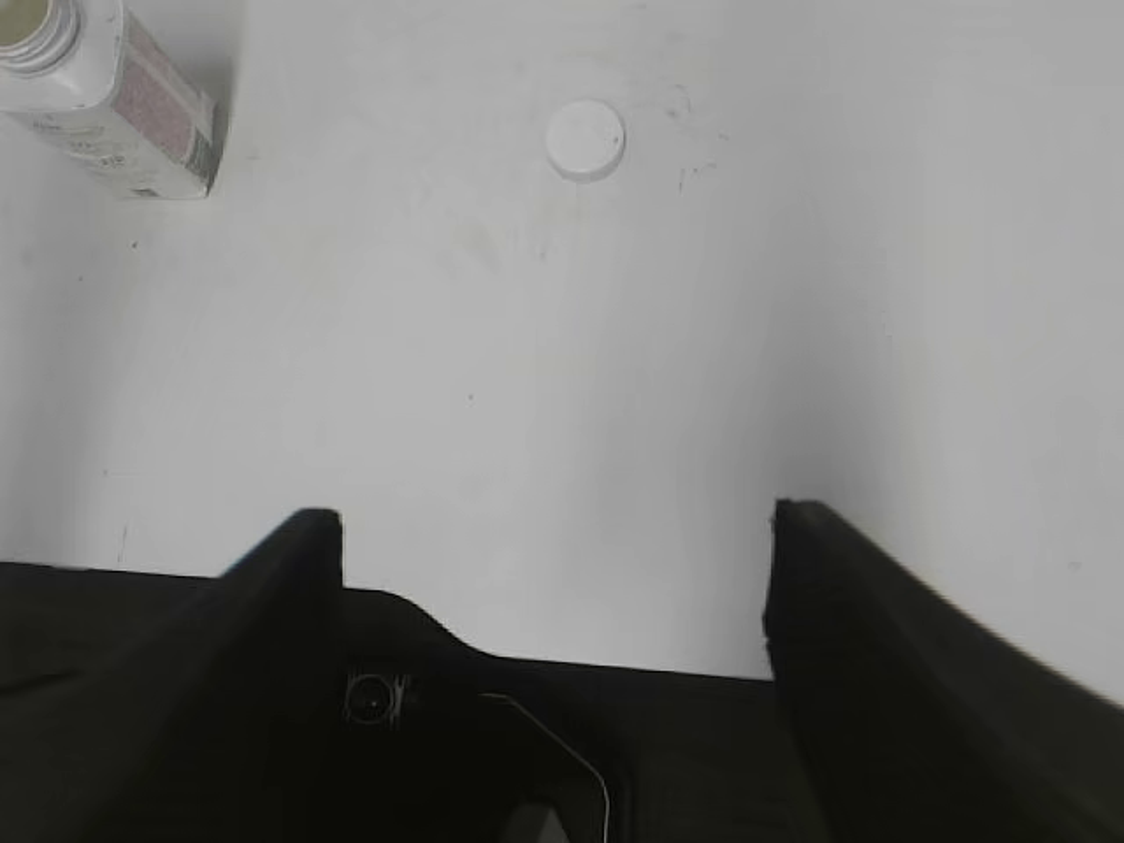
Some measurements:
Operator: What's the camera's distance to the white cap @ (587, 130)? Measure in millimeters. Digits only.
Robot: 428
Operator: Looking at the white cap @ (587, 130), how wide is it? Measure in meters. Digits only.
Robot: 0.038
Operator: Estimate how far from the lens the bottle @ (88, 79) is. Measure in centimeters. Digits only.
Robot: 35.7
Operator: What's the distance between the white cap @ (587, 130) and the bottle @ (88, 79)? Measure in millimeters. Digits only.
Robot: 219
